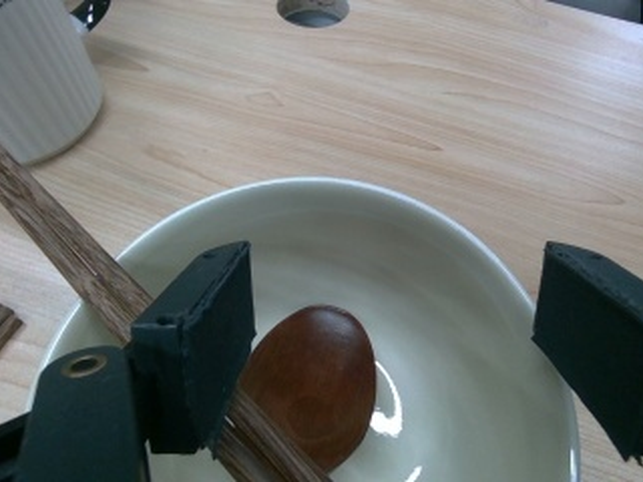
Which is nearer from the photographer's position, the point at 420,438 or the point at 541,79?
the point at 420,438

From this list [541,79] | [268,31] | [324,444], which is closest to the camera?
[324,444]

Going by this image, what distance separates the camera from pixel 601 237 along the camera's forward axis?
0.201 m

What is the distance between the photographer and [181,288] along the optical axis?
0.077 m

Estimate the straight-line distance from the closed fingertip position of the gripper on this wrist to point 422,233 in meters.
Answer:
0.023

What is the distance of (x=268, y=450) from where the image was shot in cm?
7.6

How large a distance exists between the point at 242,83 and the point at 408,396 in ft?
0.646

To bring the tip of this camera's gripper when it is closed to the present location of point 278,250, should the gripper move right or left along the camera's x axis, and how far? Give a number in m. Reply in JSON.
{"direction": "left", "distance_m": 0.032}

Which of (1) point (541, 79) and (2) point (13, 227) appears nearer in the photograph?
(2) point (13, 227)

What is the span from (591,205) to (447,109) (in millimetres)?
95

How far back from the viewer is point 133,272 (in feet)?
0.390

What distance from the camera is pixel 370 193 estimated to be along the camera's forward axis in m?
0.129

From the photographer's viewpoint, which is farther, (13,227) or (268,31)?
(268,31)

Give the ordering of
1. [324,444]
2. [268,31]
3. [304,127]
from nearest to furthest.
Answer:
[324,444] < [304,127] < [268,31]

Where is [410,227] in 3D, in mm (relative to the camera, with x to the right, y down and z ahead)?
(27, -4, 130)

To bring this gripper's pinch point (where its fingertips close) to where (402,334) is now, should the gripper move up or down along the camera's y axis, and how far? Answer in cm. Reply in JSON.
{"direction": "down", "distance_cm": 2.7}

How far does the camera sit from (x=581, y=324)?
7.6cm

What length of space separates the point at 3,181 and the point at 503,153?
215 mm

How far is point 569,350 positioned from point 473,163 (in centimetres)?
16.3

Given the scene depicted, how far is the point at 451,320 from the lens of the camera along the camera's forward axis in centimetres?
13.6

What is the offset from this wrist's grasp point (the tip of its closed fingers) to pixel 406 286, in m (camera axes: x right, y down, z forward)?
(0.011, 0.009, 0.034)

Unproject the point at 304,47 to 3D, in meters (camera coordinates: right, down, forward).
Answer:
(-0.010, -0.123, 0.277)

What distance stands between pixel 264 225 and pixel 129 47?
20.4 cm

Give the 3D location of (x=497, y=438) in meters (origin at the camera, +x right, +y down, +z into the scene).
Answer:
(0.048, 0.054, 0.115)

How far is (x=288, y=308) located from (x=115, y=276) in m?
0.066

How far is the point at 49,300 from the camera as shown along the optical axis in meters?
0.186

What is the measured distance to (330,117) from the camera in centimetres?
24.3
